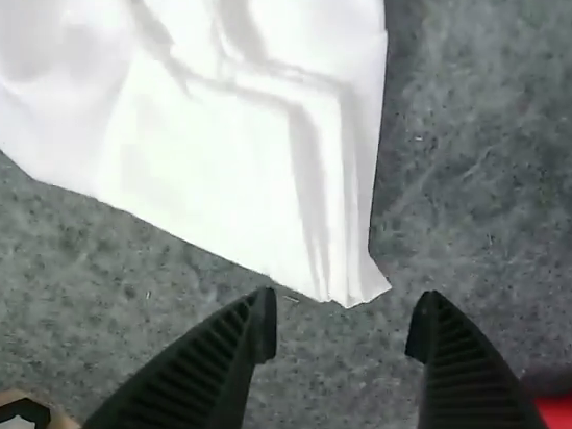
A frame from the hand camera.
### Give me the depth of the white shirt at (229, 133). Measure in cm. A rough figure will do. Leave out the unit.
17

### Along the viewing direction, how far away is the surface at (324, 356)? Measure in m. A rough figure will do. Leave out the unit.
0.23

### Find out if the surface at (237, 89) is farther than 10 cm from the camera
yes

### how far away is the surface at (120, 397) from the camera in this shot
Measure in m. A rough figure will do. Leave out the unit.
0.09

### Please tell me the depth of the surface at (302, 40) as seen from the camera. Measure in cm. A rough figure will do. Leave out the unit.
17

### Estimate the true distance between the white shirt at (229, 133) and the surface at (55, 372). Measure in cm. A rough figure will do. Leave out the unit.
15

